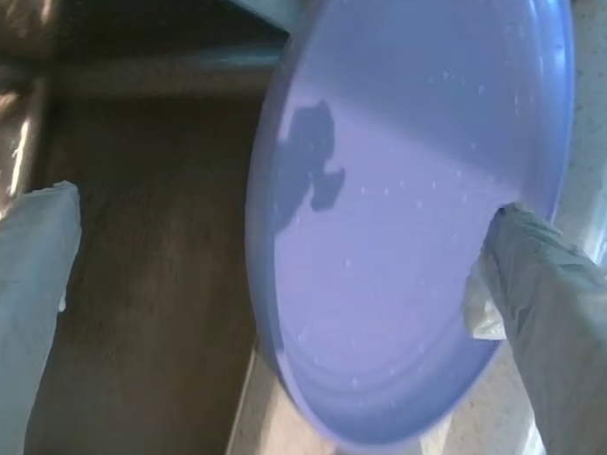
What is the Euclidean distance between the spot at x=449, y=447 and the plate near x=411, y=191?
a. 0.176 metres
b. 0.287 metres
a
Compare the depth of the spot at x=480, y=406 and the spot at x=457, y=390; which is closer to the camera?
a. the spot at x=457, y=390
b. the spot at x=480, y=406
a
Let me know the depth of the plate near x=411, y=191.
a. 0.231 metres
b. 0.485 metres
a
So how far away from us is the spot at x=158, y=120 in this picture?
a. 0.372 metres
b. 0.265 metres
b
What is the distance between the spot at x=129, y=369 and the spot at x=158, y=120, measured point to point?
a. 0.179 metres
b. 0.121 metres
b
